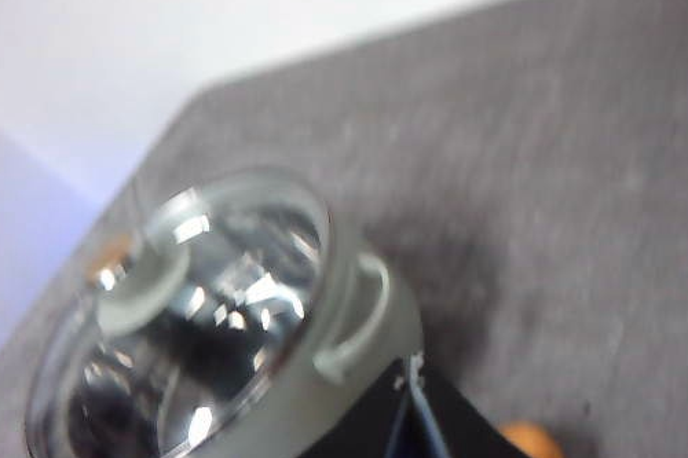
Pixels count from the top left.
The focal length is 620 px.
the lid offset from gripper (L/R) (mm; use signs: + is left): +173
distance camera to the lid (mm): 490
